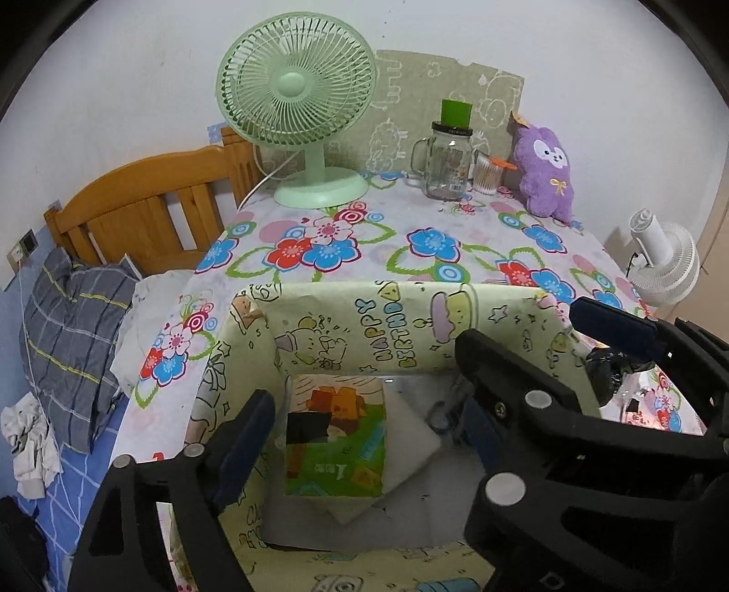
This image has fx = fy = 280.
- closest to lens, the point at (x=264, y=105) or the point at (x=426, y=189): point at (x=264, y=105)
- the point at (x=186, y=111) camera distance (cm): 39
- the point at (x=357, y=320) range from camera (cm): 17
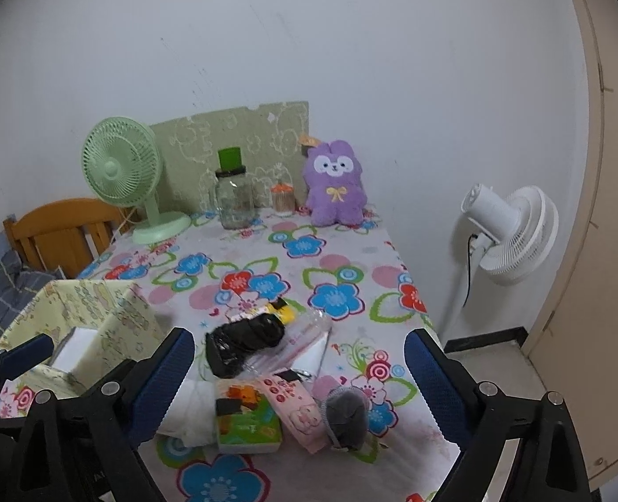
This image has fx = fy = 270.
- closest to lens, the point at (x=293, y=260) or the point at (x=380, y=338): point at (x=380, y=338)
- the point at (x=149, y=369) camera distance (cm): 7
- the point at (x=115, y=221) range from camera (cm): 74
